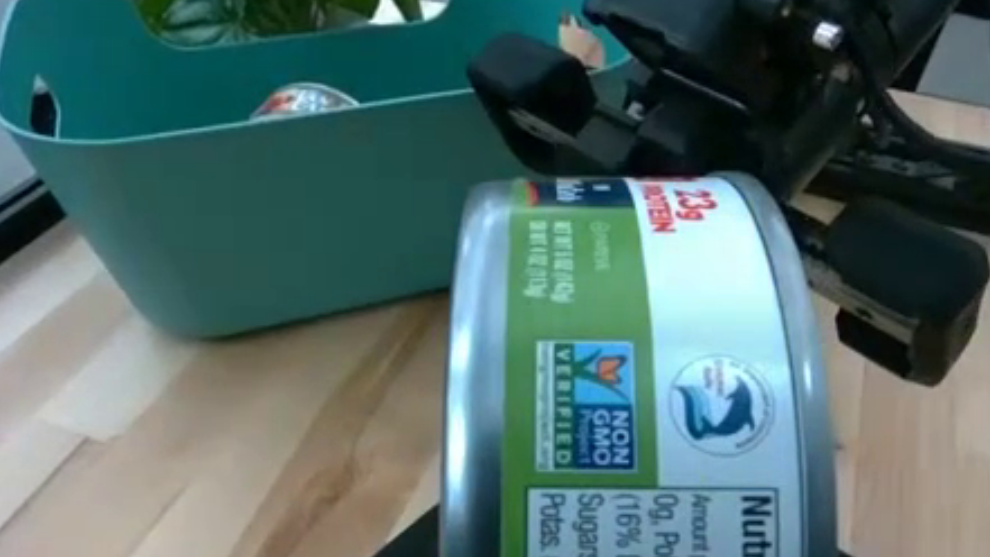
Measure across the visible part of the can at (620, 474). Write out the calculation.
Physical size: about 3.3 cm
Edges: (442, 476), (830, 473)
Size in the image = sqrt((830 - 442)^2 + (476 - 473)^2) = 388 px
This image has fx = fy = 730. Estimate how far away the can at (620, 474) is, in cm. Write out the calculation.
Distance from the camera = focal length * physical size / size in the image = 730 * 3.3 / 388 = 6.2 cm
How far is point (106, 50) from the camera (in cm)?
37.5
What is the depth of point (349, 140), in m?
0.281
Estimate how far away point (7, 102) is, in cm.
28.0
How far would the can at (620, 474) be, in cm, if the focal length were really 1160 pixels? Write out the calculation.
Distance from the camera = focal length * physical size / size in the image = 1160 * 3.3 / 388 = 9.9 cm
